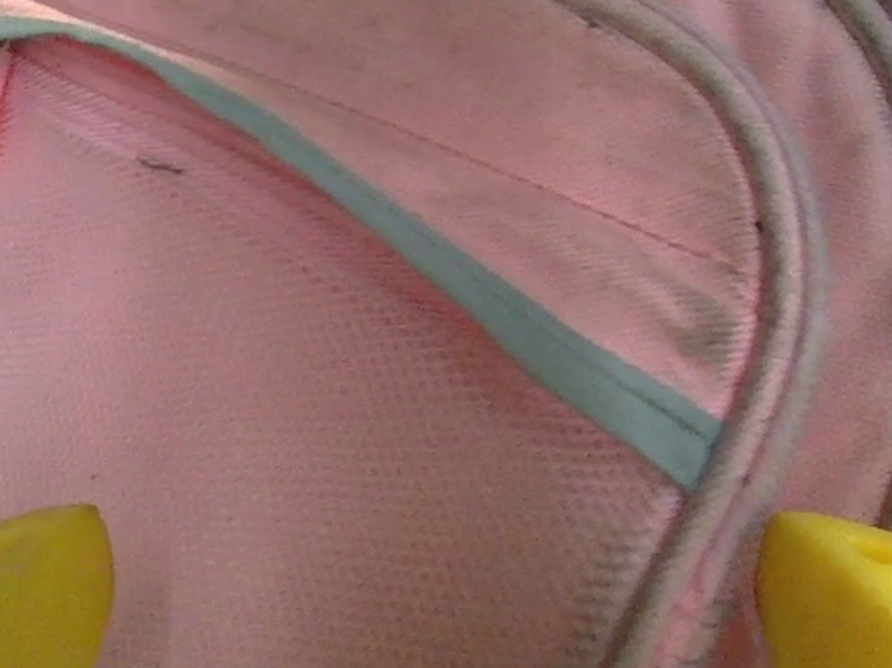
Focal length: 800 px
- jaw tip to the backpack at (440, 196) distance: 0.048 m
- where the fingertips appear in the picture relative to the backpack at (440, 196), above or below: below
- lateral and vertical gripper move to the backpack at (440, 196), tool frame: right 0.001 m, then up 0.030 m
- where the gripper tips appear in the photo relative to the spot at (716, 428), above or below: below
